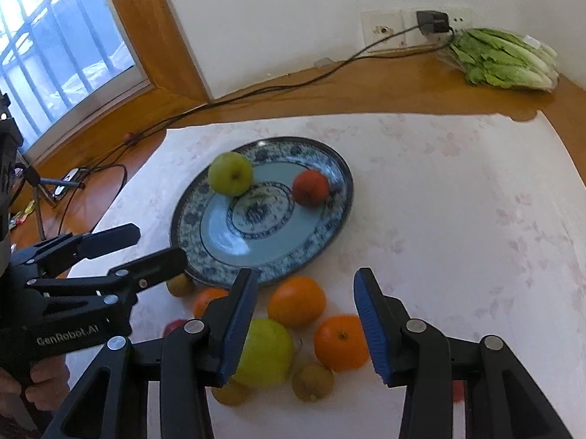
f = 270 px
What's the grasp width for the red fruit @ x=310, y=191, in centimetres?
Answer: 3.0cm
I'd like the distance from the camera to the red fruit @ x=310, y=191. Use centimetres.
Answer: Somewhere near 21.6cm.
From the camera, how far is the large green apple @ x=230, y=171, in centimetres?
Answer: Its depth is about 23.9cm.
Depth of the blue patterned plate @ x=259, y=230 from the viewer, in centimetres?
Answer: About 22.9cm.
